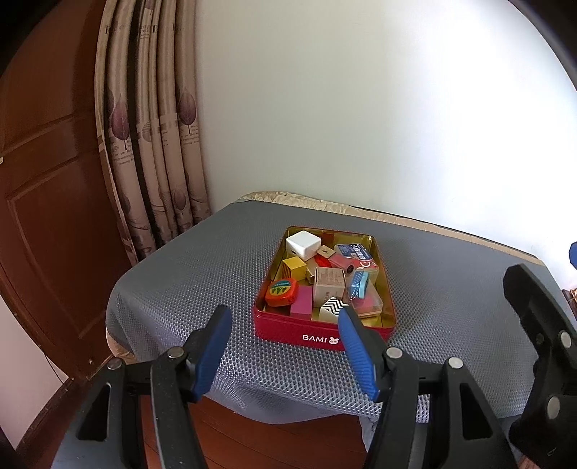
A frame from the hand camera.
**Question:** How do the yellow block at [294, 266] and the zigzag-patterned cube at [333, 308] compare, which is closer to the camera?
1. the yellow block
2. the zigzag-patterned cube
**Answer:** 2

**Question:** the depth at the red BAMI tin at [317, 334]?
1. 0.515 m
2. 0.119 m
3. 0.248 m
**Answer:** 3

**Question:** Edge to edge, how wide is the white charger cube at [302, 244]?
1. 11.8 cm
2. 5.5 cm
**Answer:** 2

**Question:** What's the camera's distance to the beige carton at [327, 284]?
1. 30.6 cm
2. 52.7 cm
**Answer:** 1

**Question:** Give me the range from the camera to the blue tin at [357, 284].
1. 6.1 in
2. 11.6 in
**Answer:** 2

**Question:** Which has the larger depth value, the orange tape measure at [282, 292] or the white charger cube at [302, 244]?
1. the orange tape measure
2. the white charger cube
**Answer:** 2

